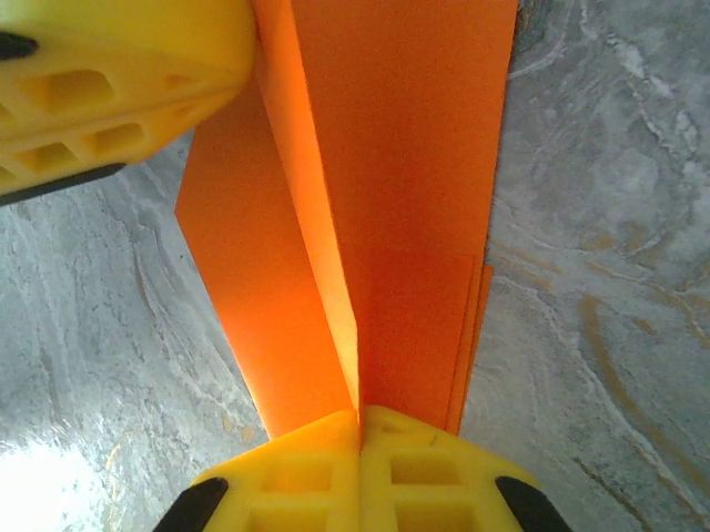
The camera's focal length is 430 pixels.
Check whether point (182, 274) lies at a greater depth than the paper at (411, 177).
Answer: yes
